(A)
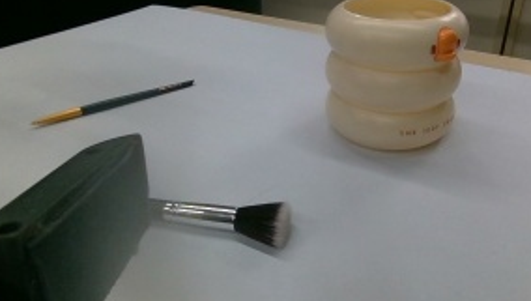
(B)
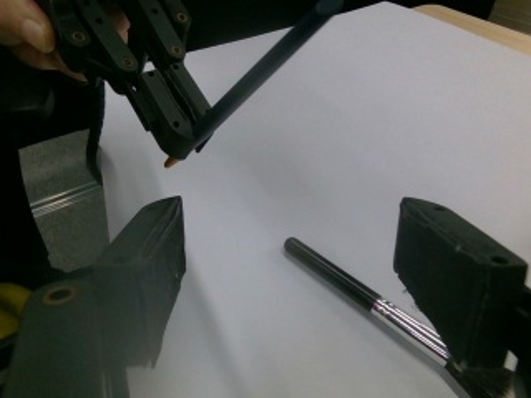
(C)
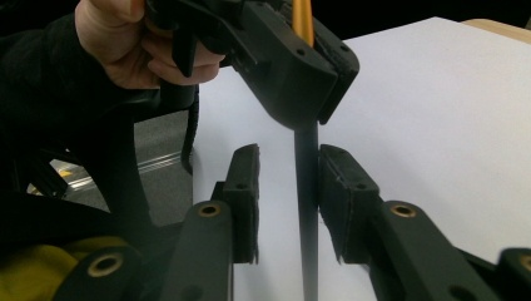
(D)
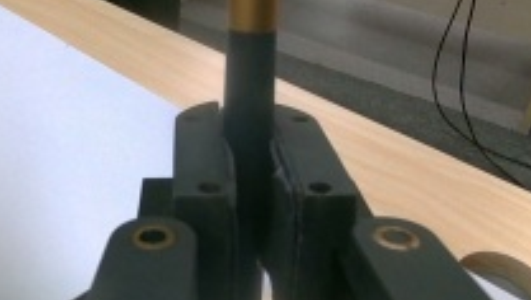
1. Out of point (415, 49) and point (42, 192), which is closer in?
The closer one is point (42, 192).
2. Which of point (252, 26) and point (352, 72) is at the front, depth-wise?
Point (252, 26) is nearer the lens.
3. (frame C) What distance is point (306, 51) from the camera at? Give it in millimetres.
It's 76 mm away.
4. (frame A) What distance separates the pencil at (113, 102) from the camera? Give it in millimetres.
It's about 394 mm away.
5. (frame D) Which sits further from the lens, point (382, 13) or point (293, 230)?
It would be point (382, 13).
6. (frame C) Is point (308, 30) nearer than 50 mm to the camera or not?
no
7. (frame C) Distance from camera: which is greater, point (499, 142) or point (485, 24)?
Point (485, 24) sits farther back.
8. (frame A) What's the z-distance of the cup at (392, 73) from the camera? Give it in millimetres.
264 mm or so.
